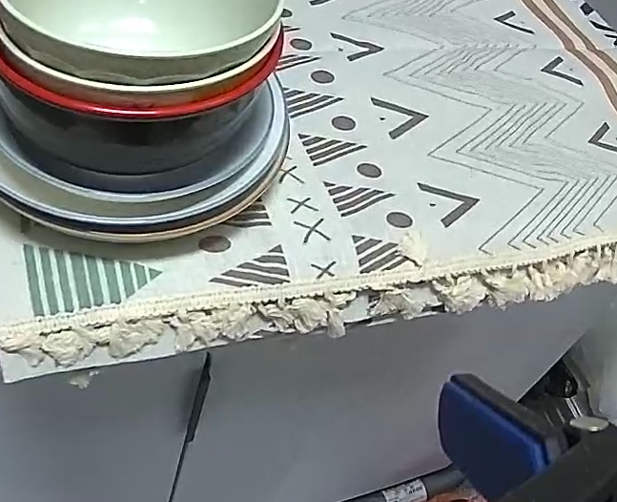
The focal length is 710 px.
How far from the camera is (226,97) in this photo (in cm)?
32.8

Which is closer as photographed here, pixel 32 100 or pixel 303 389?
pixel 32 100

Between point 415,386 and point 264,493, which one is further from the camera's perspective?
point 264,493

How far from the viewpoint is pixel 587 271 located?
20.03 inches

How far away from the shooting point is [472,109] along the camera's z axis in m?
0.545

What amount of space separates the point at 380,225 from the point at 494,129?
0.163 m

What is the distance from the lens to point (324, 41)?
1.824 feet

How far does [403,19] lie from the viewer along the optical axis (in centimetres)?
60.6

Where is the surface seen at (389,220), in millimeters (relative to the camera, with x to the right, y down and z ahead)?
(51, -19, 445)

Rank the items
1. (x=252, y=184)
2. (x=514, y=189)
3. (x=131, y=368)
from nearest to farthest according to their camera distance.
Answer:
1. (x=252, y=184)
2. (x=131, y=368)
3. (x=514, y=189)

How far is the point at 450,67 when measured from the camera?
0.573 m

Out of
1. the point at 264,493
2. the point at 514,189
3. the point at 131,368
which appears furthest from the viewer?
the point at 264,493

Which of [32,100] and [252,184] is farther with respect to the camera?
[252,184]

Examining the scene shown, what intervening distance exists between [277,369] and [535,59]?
36.1 centimetres

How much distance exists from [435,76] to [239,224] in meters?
0.240

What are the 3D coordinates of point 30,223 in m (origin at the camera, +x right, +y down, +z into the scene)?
(-0.157, -0.015, 0.380)

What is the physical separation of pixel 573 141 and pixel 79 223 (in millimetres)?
404

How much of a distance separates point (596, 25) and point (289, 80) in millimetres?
403

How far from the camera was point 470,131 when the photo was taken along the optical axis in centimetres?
53.0

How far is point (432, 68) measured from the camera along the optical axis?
565 millimetres

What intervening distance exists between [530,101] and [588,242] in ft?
0.458

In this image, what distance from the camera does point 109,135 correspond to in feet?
1.070

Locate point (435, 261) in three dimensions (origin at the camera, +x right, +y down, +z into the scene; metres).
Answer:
(0.080, 0.007, 0.443)
